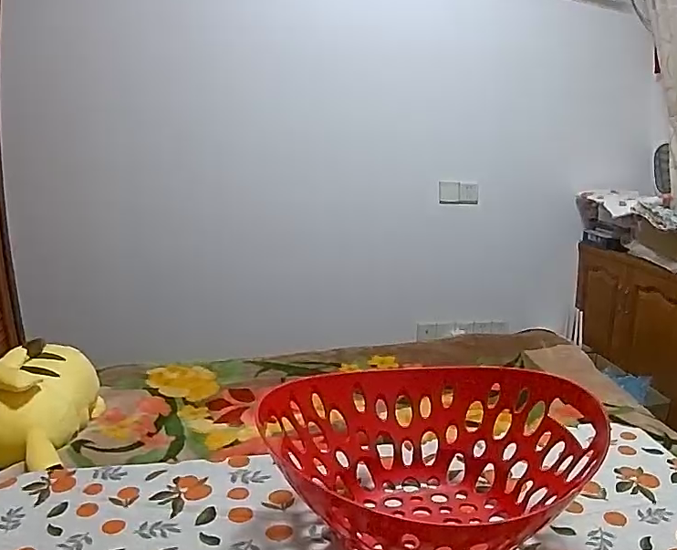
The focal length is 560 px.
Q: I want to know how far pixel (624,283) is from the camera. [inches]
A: It's 81.1 in away.
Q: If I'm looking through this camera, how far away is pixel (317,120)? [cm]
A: Around 219.7 cm.
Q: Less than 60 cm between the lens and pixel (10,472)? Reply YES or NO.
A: NO
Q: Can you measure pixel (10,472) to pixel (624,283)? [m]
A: Looks like 2.152 m.
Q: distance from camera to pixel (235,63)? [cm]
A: 210.9 cm.
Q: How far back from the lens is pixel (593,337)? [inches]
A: That's 90.4 in.
